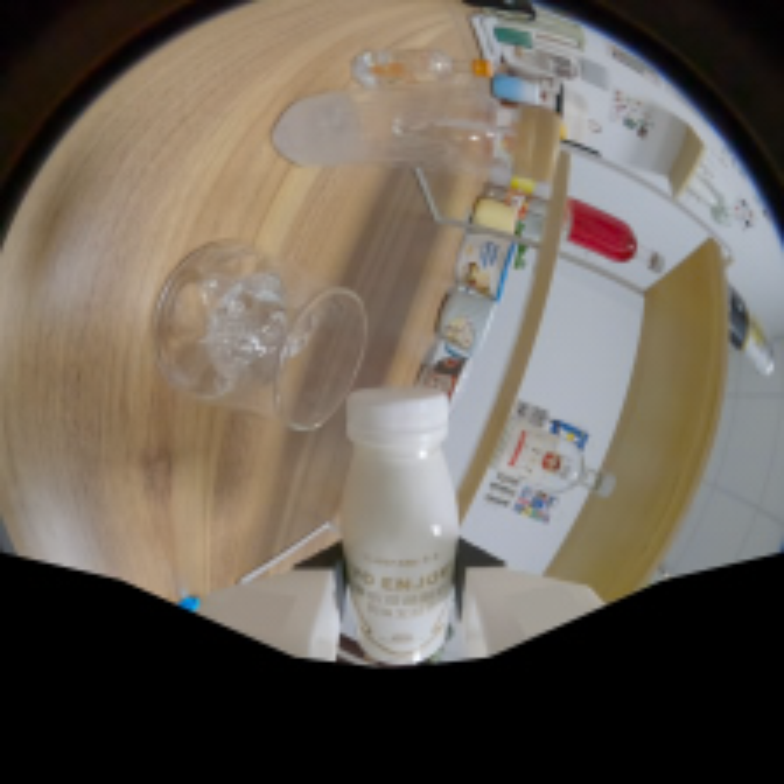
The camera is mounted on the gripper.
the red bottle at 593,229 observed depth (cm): 16.4
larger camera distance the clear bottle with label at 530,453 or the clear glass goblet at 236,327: clear bottle with label
